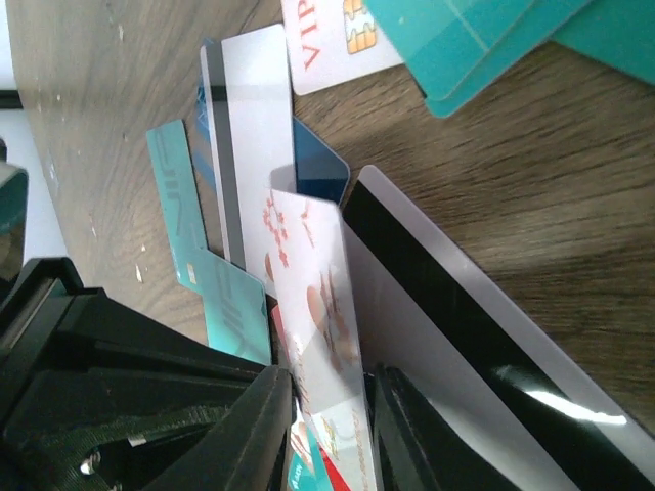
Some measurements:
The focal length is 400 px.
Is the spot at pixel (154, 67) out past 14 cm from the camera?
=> yes
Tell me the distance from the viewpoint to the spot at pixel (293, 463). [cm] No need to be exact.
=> about 17 cm
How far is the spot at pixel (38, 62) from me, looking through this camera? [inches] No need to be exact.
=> about 18 in
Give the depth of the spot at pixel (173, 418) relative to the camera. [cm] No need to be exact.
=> about 12 cm
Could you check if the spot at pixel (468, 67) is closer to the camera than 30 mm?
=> no
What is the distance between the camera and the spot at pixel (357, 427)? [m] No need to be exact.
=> about 0.10 m
